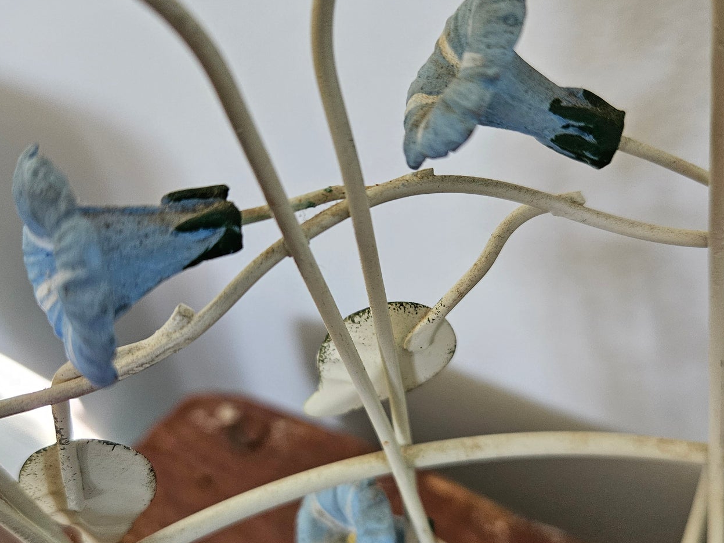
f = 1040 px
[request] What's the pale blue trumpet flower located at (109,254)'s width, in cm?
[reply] 4.7cm.
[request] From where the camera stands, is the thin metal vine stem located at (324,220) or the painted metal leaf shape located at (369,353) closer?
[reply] The thin metal vine stem.
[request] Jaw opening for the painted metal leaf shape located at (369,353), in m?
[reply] 0.025m.
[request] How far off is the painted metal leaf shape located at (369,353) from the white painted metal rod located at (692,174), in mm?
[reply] 93mm.
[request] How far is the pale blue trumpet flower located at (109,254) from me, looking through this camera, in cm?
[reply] 19.7cm.
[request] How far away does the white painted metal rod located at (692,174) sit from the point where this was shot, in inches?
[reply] 10.1in.
